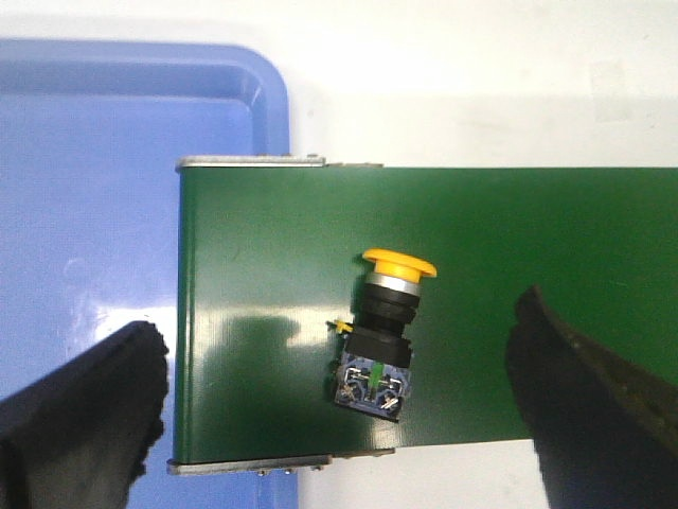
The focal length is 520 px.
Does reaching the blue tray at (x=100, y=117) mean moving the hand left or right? left
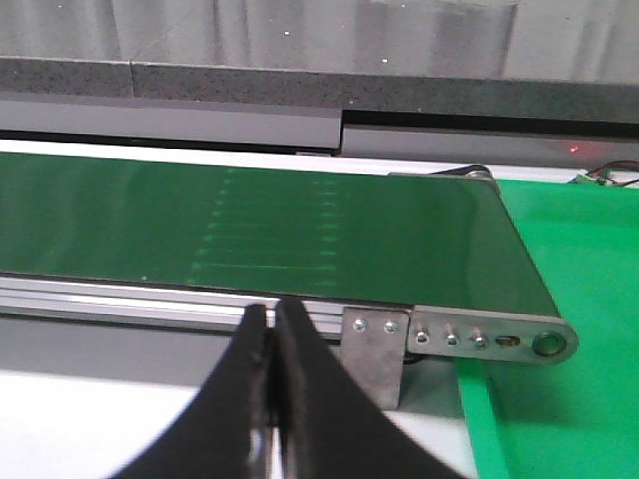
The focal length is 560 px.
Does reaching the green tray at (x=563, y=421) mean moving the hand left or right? right
